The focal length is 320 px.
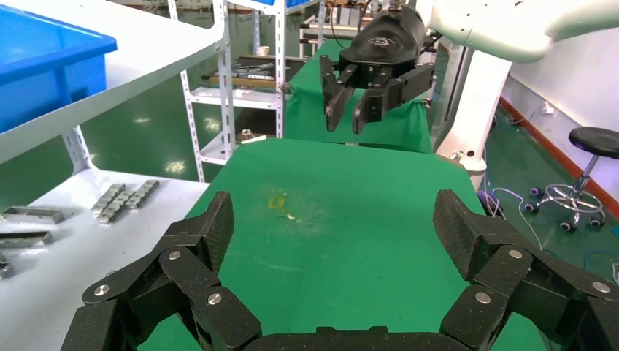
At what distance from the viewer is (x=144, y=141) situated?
251.2cm

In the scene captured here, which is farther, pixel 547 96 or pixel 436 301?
pixel 547 96

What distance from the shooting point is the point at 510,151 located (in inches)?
109.94

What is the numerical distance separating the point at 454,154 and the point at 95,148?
2.571 metres

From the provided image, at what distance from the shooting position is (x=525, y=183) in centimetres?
237.7

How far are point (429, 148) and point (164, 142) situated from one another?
2.024 metres

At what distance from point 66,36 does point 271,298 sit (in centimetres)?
42.1

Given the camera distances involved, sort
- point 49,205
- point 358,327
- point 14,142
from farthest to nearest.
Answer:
point 49,205
point 358,327
point 14,142

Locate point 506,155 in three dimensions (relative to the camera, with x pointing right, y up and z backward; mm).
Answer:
(1697, 207, -2722)

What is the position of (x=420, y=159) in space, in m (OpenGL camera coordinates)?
(0.291, 0.052, -0.841)

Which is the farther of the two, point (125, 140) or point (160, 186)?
point (125, 140)

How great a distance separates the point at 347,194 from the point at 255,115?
2.173m

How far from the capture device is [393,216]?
646mm

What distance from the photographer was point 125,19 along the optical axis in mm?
602

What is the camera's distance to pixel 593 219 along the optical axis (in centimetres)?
210.4

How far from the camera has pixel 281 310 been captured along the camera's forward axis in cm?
45.8

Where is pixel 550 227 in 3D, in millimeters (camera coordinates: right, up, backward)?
(1531, -303, -2003)

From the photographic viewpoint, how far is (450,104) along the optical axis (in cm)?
189.6

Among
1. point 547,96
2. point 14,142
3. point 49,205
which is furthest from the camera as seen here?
point 547,96

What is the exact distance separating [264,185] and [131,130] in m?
2.433

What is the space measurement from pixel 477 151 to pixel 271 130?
57.20 inches

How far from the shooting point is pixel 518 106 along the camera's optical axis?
329.8cm

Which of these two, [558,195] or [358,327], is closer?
[358,327]
